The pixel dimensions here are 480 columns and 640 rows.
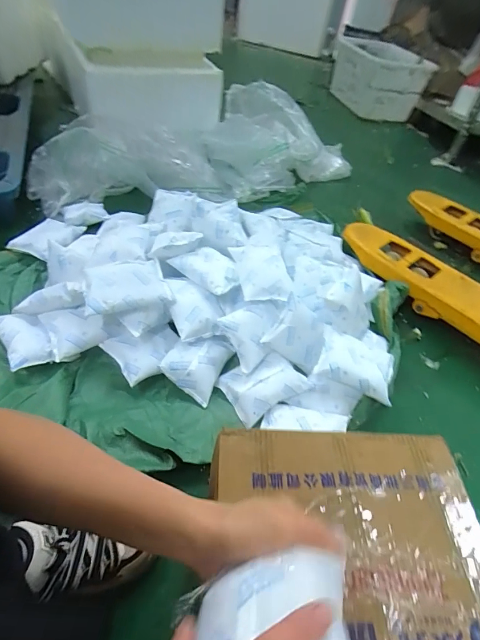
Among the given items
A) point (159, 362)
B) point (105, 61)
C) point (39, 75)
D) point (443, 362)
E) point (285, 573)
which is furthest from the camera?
point (39, 75)

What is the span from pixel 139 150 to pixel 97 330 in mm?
608

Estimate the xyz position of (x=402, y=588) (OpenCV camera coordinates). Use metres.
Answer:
(0.158, 0.262, 0.336)

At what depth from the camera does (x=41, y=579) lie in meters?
0.37

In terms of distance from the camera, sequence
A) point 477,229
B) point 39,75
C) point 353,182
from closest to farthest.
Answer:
1. point 477,229
2. point 353,182
3. point 39,75

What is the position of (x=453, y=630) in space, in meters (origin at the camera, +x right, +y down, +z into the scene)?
(0.198, 0.288, 0.321)

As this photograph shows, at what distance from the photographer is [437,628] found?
12.61 inches

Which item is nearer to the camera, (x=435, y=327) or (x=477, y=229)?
(x=435, y=327)

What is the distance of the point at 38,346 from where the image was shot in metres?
0.65

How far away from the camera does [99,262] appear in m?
0.68

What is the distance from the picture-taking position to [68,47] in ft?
3.50

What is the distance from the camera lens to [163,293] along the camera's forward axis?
655 mm

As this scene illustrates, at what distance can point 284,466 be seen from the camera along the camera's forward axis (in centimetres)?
40.8

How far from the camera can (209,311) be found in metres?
0.69

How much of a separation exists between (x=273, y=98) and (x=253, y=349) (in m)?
1.09

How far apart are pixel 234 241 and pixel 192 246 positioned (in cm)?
9.4

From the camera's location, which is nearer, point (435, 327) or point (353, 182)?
point (435, 327)

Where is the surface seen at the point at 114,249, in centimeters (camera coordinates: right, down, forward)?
(-24.7, -13.8, 67.8)

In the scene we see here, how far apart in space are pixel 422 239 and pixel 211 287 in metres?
0.91

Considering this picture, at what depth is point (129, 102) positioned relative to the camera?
0.90 metres

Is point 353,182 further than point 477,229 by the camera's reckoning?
Yes

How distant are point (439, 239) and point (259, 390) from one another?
0.93 metres

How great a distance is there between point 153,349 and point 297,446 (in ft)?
1.19
